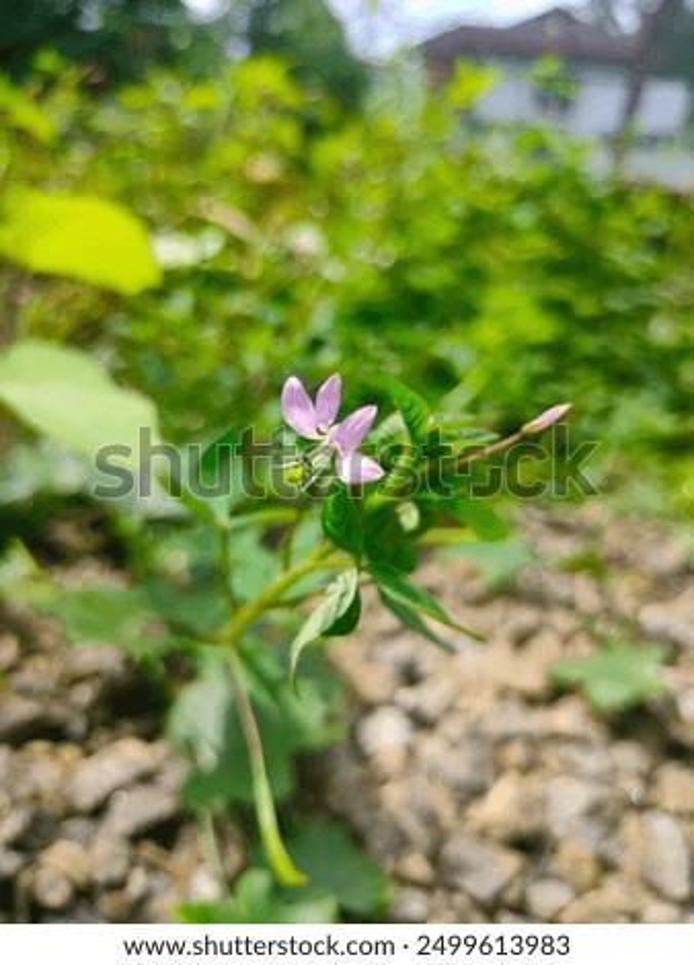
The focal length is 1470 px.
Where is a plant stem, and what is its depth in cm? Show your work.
Location: (261, 783)
Endpoints: (230, 649), (288, 885)
Size in the image = √((288 − 230)² + (885 − 649)²) = 243 px
Actual size ≈ 6.0 cm
Distance = focal length × actual size / size in the image = 1470 × 6.0 / 243 = 36.3 cm
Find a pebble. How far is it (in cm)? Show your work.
Location: (113, 770)
Endpoints: (70, 797), (161, 742)
Size in the image = √((161 − 70)² + (797 − 742)²) = 106 px
Actual size ≈ 3.1 cm
Distance = focal length × actual size / size in the image = 1470 × 3.1 / 106 = 43.0 cm
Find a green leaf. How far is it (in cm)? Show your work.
Location: (274, 719)
Endpoints: (183, 785), (333, 678)
Size in the image = √((333 − 183)² + (785 − 678)²) = 184 px
Actual size ≈ 5.3 cm
Distance = focal length × actual size / size in the image = 1470 × 5.3 / 184 = 42.3 cm
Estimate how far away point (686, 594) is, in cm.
57.2
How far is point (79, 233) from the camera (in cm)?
40.3
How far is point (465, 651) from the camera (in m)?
0.507
